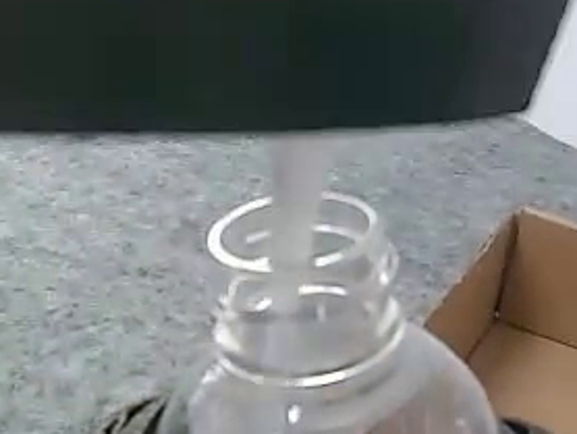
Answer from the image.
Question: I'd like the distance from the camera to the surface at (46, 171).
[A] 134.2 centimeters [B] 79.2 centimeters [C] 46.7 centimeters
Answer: [C] 46.7 centimeters

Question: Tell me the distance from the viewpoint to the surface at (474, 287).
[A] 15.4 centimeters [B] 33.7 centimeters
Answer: [B] 33.7 centimeters

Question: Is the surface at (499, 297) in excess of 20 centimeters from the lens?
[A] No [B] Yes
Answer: [B] Yes

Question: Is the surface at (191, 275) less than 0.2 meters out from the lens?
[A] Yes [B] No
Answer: [B] No

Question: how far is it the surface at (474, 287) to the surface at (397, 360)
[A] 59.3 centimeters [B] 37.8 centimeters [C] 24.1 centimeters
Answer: [C] 24.1 centimeters

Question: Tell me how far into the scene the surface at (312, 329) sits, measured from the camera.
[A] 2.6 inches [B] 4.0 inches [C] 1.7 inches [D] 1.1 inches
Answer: [B] 4.0 inches

